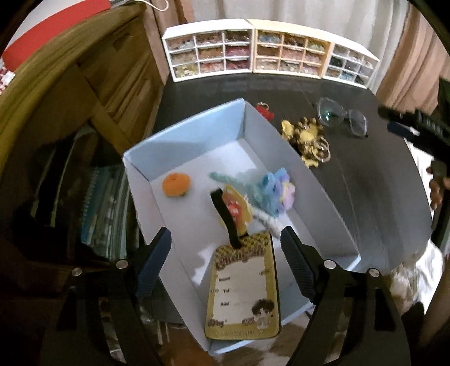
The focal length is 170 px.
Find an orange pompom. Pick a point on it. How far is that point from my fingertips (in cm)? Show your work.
Where the fingertips would meet: pixel (224, 229), depth ≈ 13.1 cm
Orange pompom: pixel (176, 184), depth ≈ 19.8 cm
Ahead = object depth − fingertip depth = 19.8 − 13.1 = 6.7 cm
Right of the fingertips ≈ -5.7 cm
Down from the fingertips ≈ -3.5 cm
Straight-line distance = √(ahead² + right² + down²) = √(6.7² + (-5.7)² + (-3.5)²) = 9.5 cm
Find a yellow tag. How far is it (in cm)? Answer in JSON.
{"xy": [245, 290], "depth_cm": 12.7}
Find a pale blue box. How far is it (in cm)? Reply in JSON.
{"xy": [197, 135], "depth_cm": 19.9}
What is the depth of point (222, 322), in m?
0.112
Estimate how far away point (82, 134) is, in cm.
23.9
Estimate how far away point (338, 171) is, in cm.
21.9
